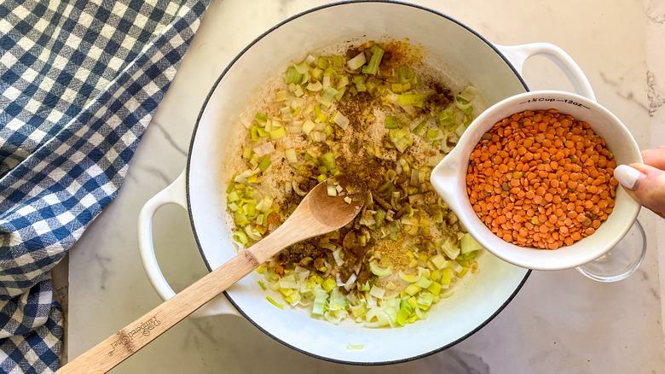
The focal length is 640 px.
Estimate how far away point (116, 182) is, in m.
0.552
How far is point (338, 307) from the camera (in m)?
0.534
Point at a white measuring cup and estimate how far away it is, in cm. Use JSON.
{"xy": [532, 256], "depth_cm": 44.6}
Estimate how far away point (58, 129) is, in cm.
54.4
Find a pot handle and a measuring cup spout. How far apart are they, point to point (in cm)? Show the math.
Pot handle: at (150, 256), depth ≈ 48.1 cm
Measuring cup spout: at (449, 180), depth ≈ 45.2 cm
Difference in the image plane ≈ 22.7 cm
Depth difference = 48.1 − 45.2 = 2.9 cm
Straight-line distance = √(difference in the image plane² + depth difference²) = √(22.7² + 2.9²) = 22.9 cm
